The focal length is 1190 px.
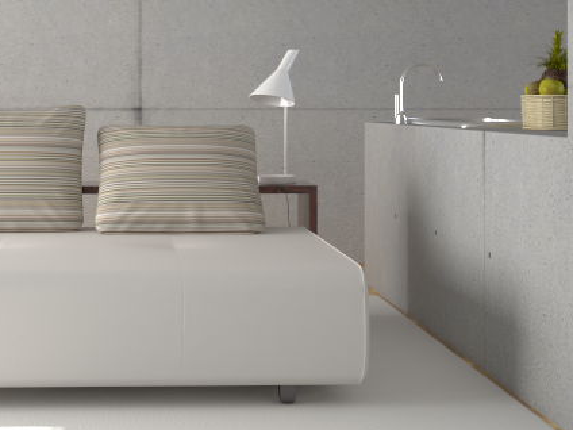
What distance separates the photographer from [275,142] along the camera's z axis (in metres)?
8.44

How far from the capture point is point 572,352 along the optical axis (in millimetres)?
4224

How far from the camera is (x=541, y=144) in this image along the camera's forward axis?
445cm

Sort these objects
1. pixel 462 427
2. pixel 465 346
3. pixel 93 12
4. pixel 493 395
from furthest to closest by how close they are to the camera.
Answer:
pixel 93 12 > pixel 465 346 > pixel 493 395 > pixel 462 427

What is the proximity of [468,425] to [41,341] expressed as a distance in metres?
1.55

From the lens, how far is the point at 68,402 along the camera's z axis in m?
4.54

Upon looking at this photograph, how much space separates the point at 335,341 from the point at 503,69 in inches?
180

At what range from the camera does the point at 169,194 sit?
5.59m

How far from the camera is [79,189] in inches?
225

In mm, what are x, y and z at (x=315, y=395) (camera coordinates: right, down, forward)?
(106, 691, 4742)

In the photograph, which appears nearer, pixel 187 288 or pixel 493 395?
pixel 187 288

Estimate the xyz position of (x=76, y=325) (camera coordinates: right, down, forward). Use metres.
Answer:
(-0.77, 0.40, 4.38)

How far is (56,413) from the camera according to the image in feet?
14.4

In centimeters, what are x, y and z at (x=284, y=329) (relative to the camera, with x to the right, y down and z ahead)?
(-1, 42, 448)

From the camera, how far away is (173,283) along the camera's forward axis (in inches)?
174

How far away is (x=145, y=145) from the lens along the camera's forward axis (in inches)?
227

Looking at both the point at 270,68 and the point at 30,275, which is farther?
the point at 270,68

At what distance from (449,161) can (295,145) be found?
287 cm

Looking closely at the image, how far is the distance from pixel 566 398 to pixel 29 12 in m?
5.12

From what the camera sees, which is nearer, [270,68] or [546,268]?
[546,268]

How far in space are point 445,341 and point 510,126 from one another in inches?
42.2

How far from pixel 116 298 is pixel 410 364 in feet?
5.01

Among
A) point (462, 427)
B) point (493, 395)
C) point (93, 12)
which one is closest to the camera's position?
point (462, 427)
